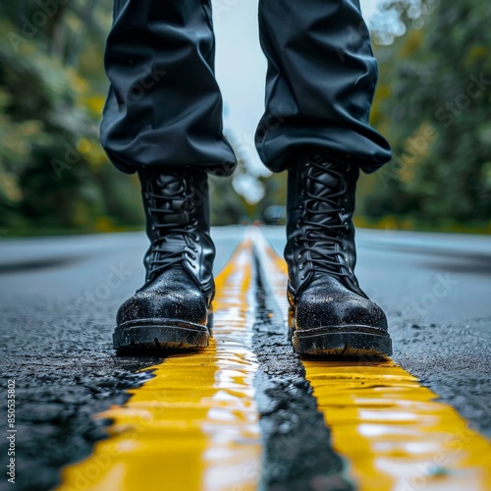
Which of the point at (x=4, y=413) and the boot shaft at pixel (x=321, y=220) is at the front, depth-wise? The point at (x=4, y=413).
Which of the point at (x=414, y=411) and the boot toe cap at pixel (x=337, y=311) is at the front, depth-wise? The point at (x=414, y=411).
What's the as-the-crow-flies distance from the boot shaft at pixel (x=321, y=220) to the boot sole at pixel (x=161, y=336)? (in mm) ~249 millimetres.
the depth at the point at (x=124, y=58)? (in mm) ~1216 millimetres.
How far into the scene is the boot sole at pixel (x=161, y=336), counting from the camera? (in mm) ~1069 millimetres.
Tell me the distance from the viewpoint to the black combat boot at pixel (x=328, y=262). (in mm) ~1139 millimetres.
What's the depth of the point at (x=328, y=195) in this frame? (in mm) ~1163 millimetres.
